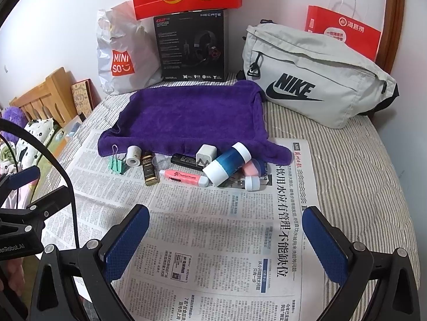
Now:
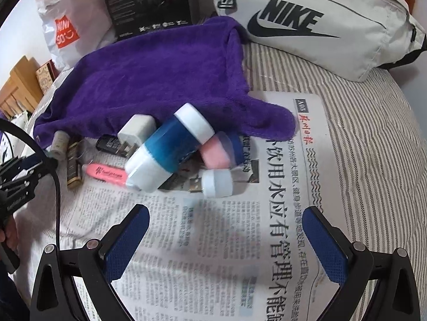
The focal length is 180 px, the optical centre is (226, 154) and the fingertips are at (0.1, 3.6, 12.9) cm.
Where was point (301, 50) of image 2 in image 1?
[300, 109]
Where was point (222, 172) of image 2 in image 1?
[255, 178]
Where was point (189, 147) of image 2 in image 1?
[239, 164]
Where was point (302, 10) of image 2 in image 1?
[301, 83]
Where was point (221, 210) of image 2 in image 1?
[253, 197]
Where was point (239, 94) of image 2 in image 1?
[263, 139]
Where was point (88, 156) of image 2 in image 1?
[164, 165]
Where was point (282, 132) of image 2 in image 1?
[284, 161]
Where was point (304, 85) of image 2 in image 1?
[300, 133]
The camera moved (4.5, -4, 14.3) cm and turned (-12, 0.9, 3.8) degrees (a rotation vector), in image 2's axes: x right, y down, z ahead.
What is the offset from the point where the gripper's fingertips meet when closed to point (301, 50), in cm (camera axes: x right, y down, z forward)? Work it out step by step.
Same point in image 1: (300, 109)
Lens distortion: too large to triangulate
Depth by eye ≈ 23.2 cm
Right of the camera ≈ 11.8 cm
Down from the camera ≈ -16.4 cm
Offset = (right, down, depth) − fingertips = (11.8, -16.4, 23.2) − (0.1, 3.6, 12.9) = (11.7, -20.0, 10.3) cm
Is that point where the fingertips would close? no
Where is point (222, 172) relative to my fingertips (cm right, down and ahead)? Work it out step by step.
Same point in image 1: (255, 178)
Lens distortion: small
Without the rotation = (255, 178) rotated by (12, -0.9, -3.8) degrees = (252, 138)
Shift in y = 138 − 172 = -34 px
Pixels from centre = 138 − 154 = -16 px
Depth = (focal length × move down − pixels from centre × move ahead) ÷ shift = (180 × (-4) − (-16) × 14.3) ÷ (-34) = (-720 − (-228.8)) ÷ (-34) = -491.2 ÷ (-34) = 14.4 cm
Right of the camera = (x − centre x) × depth ÷ focal length = (222 − 226) × 14.4 ÷ 180 = -0.3 cm
Down from the camera = (y − centre y) × depth ÷ focal length = (172 − 154) × 14.4 ÷ 180 = 1.4 cm
Offset = (right, down, depth) − fingertips = (-0.3, 1.4, 14.4) − (0.1, 3.6, 12.9) = (-0.4, -2.2, 1.5) cm
Is that point where the fingertips would close? no
